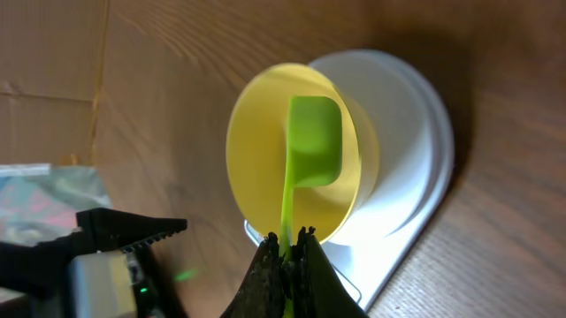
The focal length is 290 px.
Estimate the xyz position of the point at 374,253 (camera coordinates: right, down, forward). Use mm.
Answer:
(69, 71, 209)

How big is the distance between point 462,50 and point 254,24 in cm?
22.4

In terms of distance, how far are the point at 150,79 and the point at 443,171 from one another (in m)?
0.527

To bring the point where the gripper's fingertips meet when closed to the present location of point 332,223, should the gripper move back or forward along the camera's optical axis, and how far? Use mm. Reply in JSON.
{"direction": "forward", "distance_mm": 93}

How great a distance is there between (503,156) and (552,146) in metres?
0.022

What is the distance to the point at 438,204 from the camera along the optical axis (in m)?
0.190

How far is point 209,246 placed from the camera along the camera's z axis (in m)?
0.414

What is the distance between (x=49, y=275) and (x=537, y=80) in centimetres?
28.0

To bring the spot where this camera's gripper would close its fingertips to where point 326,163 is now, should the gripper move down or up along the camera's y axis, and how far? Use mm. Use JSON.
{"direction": "up", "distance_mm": 32}

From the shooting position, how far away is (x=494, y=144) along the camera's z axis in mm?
175

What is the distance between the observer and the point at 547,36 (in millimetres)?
158

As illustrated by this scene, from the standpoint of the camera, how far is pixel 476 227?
0.183 meters

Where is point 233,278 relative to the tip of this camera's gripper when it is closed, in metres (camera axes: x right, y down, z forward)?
(-0.062, 0.124, 0.280)

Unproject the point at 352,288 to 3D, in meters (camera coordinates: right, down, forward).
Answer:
(0.057, 0.103, 0.225)

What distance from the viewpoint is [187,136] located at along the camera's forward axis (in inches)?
17.66

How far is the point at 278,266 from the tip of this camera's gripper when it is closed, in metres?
0.018

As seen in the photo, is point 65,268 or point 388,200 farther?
point 388,200

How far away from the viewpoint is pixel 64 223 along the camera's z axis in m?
0.932

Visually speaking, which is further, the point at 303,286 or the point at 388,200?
the point at 388,200

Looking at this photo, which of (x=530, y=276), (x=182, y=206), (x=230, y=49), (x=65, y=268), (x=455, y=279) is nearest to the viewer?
(x=65, y=268)

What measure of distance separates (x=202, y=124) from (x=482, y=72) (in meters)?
0.339

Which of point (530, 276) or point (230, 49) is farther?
point (230, 49)

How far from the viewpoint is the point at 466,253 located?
187mm

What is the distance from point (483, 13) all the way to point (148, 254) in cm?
61.3

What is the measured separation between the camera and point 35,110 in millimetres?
735

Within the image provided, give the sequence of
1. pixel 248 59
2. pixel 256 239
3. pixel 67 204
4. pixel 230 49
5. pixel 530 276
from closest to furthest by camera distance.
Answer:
pixel 530 276 → pixel 256 239 → pixel 248 59 → pixel 230 49 → pixel 67 204

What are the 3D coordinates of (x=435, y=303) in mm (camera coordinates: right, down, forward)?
(110, 104, 202)
